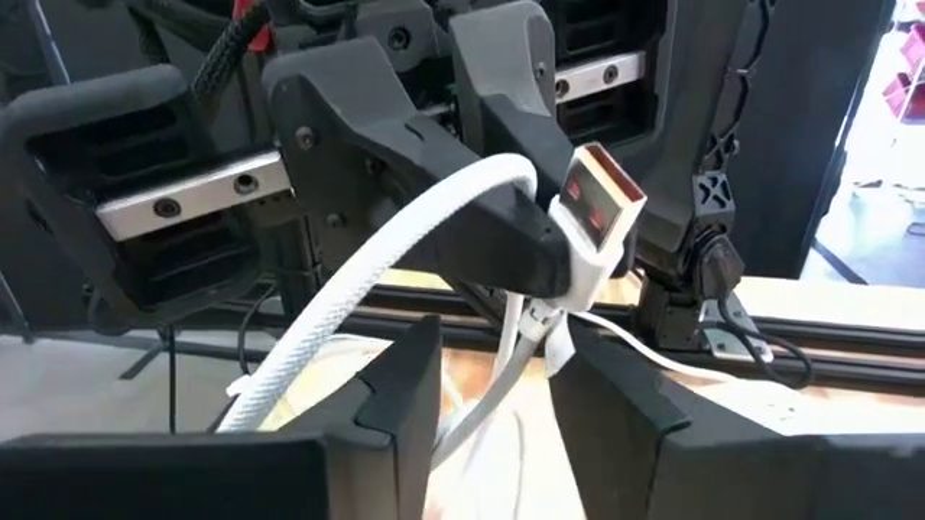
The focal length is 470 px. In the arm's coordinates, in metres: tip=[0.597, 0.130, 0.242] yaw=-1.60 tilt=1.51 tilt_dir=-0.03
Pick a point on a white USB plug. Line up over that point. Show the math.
White USB plug: at (596, 207)
Going straight down, the gripper lands at: (506, 335)
Error right in the picture ≈ 0.011 m
Error up in the picture ≈ -0.026 m, ignoring height (the point only appears above the landing spot because of the viewpoint)
Picture right, in the arm's axes = (cos(yaw), sin(yaw)) = (cos(-1.60), sin(-1.60)) = (-0.029, -1.000)
Picture up, in the arm's axes = (-sin(yaw), cos(yaw)) = (1.000, -0.029)
Move = error right × picture right + error up × picture up = 0.011 × (-0.029, -1.000) + (-0.026) × (1.000, -0.029) = (-0.026, -0.010) m
Target = tip + move = (0.597, 0.130) + (-0.026, -0.010) = (0.571, 0.120) m
Length of the move = √((-0.026)² + (-0.010)²) = 0.028 m
Lined up before moving (within 0.02 m)? 0.028 ≥ 0.02, so no
